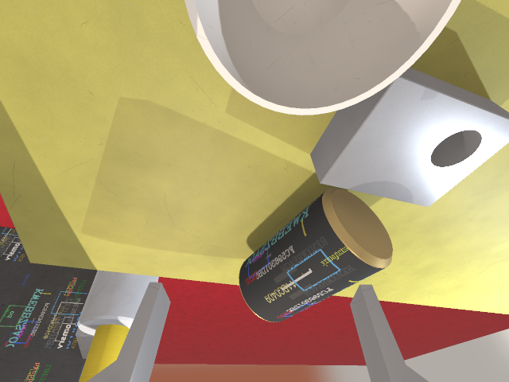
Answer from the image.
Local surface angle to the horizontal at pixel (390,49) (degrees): 76
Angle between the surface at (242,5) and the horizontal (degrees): 49
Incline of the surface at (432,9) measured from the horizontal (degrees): 82
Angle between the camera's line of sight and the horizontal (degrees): 44
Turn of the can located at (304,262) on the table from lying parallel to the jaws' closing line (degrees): 56
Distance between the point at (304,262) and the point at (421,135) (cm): 10.6
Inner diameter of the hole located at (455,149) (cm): 2.6
